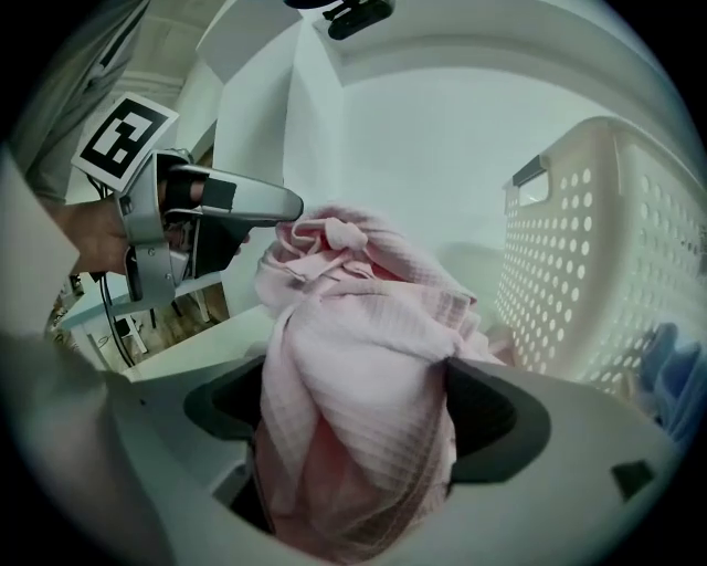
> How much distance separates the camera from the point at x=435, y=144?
~11.0 inches
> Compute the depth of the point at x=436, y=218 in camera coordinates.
~13.0 inches
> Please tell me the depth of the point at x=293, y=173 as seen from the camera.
~11.1 inches
